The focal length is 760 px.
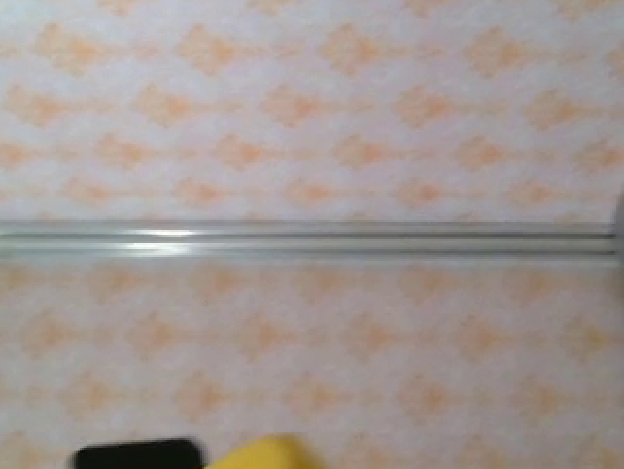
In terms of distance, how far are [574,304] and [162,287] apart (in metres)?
0.480

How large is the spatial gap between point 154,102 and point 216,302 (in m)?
0.254

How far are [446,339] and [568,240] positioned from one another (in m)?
0.188

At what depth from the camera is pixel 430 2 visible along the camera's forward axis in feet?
2.015

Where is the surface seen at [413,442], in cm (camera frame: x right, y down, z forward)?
(10.7, 22.0, 78.5)

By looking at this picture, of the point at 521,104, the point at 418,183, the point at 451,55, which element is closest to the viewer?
the point at 451,55

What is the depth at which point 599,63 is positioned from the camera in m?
0.646

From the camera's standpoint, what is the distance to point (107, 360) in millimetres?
872

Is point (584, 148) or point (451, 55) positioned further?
point (584, 148)

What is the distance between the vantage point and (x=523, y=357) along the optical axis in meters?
0.821

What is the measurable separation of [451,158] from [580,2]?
22.7 cm

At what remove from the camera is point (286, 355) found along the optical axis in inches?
33.57

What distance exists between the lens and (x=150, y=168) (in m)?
0.838

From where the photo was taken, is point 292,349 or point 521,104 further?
point 292,349

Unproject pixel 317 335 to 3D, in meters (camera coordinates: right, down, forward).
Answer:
(0.008, 0.115, 0.860)

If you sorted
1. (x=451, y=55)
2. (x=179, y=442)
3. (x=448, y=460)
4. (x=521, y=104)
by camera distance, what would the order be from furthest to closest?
(x=448, y=460) → (x=521, y=104) → (x=451, y=55) → (x=179, y=442)

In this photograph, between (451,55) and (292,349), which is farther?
(292,349)

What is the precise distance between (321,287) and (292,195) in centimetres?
11.3

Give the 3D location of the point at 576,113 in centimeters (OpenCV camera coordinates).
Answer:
(25.2, -11.5, 70.6)

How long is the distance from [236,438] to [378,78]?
0.400 m

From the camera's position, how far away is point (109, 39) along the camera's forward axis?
0.682m

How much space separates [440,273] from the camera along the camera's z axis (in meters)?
0.885

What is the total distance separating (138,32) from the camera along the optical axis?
2.198ft
